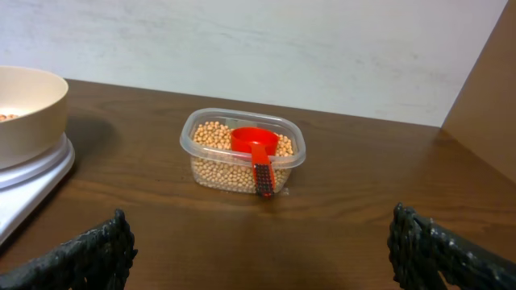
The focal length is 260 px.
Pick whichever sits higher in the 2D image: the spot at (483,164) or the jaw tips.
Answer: In the 2D image, the spot at (483,164) appears higher than the jaw tips.
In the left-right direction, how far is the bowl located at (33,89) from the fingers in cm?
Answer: It's 28.8 cm to the left.
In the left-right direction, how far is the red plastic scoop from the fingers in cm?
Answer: It's 0.9 cm to the right.
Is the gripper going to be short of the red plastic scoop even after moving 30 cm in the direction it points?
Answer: No
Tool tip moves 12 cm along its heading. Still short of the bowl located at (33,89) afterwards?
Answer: Yes
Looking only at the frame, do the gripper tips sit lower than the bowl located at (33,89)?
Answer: Yes.
